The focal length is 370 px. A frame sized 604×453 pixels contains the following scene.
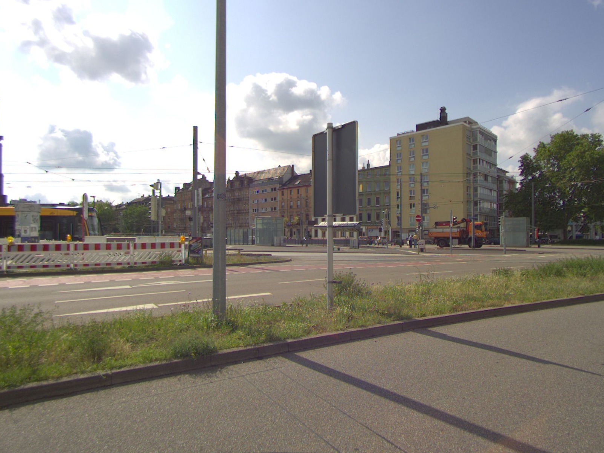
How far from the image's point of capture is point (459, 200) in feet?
242

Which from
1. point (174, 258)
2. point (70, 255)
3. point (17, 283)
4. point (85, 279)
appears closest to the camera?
point (17, 283)

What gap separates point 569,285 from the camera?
9.21 meters

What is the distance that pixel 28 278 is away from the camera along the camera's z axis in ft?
37.1

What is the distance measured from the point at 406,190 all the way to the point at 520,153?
2210 cm

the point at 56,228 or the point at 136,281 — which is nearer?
the point at 136,281

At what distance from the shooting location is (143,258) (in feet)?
50.7

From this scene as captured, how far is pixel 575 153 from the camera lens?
64.3 m

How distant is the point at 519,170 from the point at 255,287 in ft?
264

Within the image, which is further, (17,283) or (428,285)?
(17,283)

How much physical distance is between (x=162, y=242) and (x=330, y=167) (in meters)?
11.2

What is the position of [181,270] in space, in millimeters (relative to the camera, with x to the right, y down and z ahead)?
(-4546, 1574, 13682)

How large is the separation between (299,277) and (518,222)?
55008 mm

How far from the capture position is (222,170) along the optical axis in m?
5.53

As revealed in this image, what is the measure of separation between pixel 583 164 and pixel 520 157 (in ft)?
45.6

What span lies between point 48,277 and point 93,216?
572 inches

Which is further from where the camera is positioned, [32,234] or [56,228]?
[56,228]

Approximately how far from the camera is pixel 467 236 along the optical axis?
50149 mm

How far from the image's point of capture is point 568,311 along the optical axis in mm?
7126

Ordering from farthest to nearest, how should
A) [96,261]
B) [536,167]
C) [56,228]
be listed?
[536,167]
[56,228]
[96,261]

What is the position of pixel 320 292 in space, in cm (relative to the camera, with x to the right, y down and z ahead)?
(41, 144, 849)

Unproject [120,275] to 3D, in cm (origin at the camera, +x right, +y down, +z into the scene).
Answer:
(-604, 155, 1202)

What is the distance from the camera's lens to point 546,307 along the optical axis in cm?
746
